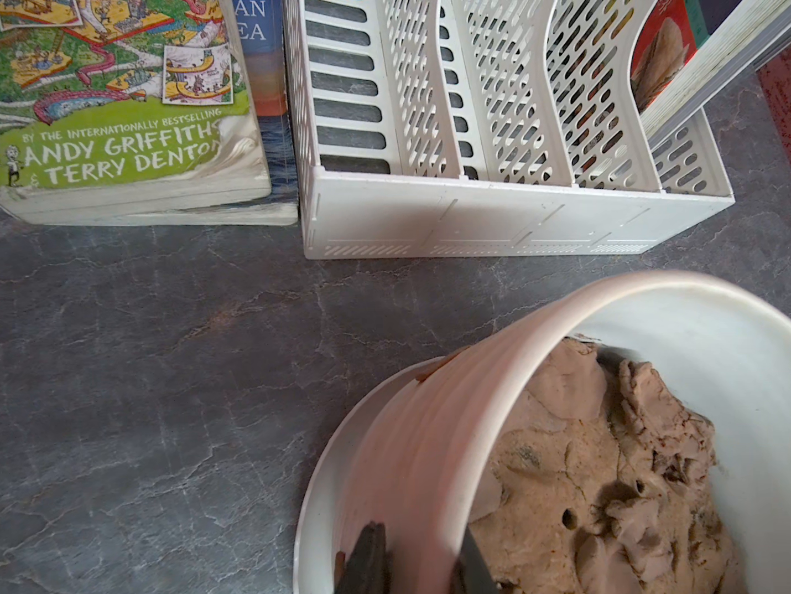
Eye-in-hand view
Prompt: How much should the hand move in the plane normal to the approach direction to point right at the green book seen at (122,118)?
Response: It's 6.4 in to the left and 3.7 in up in the gripper's frame.

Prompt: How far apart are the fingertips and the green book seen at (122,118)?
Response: 9.9 in from the fingertips.

